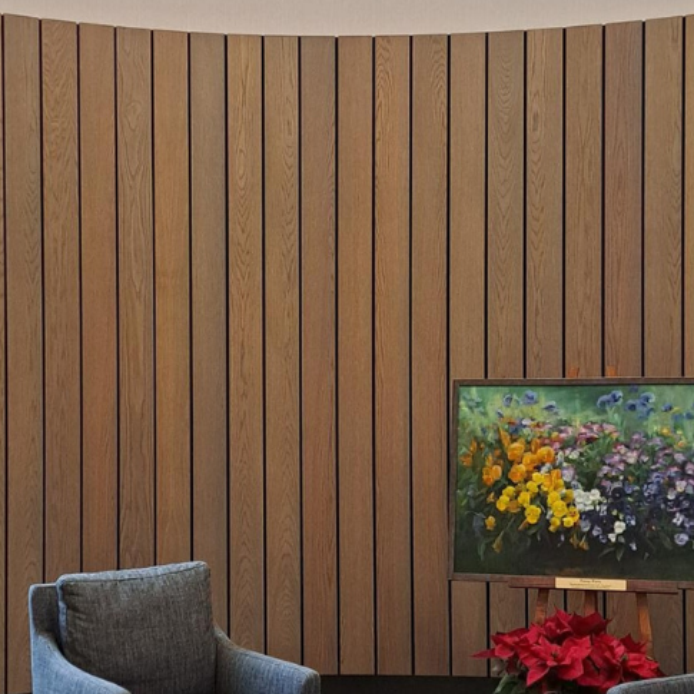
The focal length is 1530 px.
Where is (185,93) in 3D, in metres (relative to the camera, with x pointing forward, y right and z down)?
(6.00, -0.64, -1.01)

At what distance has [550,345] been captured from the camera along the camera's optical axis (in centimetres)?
611

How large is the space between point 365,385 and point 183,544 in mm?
957

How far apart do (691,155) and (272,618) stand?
2.45m

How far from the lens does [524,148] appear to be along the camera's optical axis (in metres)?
6.08

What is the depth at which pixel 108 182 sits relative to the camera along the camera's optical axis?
5.88m

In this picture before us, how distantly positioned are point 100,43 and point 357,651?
262 centimetres

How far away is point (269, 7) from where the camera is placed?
20.7 ft

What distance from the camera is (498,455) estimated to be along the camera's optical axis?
18.1 ft

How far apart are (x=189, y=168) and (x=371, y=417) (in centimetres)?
124

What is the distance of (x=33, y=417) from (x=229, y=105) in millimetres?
1461

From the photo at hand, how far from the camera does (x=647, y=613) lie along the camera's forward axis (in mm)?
5386

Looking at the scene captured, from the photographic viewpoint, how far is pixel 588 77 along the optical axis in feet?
19.7

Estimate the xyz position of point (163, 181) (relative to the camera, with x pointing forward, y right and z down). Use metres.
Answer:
(5.98, -0.72, -0.66)

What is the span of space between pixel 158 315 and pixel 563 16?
2.07 m

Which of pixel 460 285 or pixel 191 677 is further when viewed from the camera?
pixel 460 285

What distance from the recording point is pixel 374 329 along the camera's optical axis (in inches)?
244

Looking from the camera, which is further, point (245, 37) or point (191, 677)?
point (245, 37)

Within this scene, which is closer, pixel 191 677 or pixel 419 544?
pixel 191 677

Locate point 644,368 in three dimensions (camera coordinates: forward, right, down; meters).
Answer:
(6.01, 1.14, 0.08)

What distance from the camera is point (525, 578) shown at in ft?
17.9
